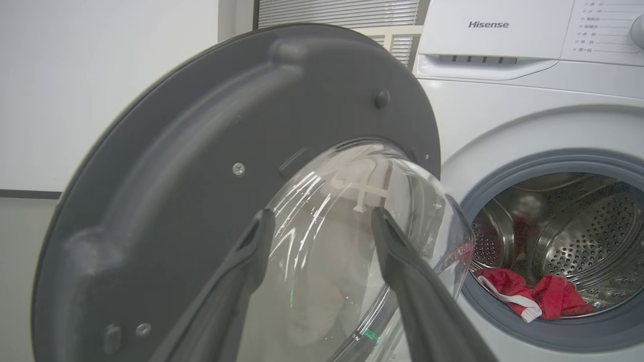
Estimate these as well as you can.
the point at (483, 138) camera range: 379 mm
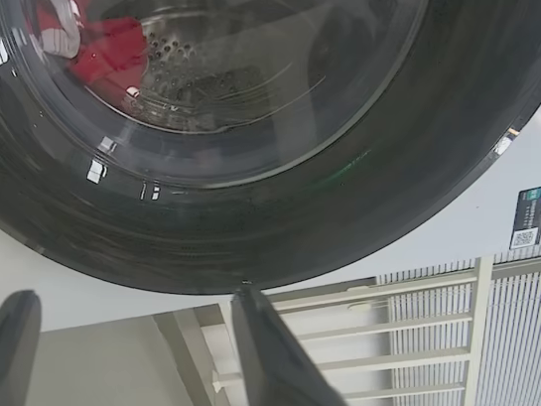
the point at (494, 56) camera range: 357 mm
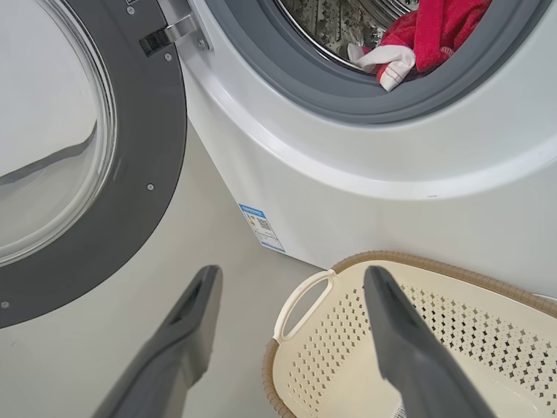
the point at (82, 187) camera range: 396 mm
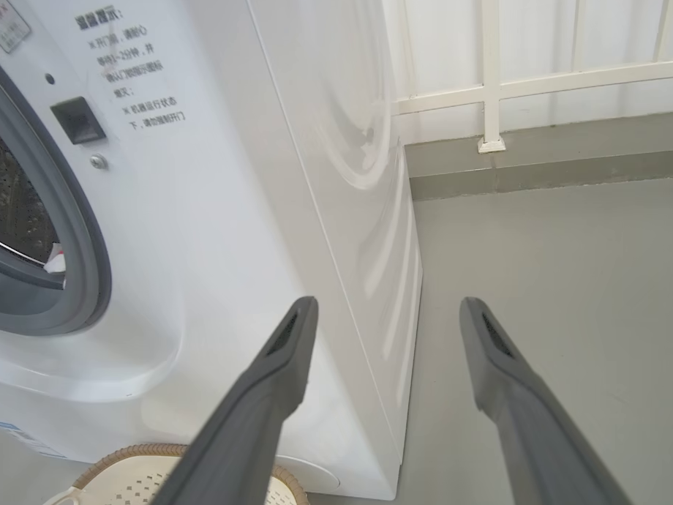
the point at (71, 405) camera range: 385 mm
